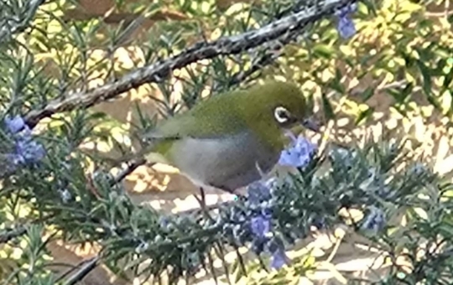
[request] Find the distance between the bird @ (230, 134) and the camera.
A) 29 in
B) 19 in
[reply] A
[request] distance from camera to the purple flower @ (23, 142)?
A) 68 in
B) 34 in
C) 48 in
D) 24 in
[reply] D
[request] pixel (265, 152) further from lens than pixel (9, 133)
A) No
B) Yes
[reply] B
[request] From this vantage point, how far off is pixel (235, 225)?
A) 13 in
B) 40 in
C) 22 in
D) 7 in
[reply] C
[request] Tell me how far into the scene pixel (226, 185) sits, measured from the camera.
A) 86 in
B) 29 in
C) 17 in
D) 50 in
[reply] B
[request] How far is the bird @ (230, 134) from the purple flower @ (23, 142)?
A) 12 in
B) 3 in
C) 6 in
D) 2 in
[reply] C
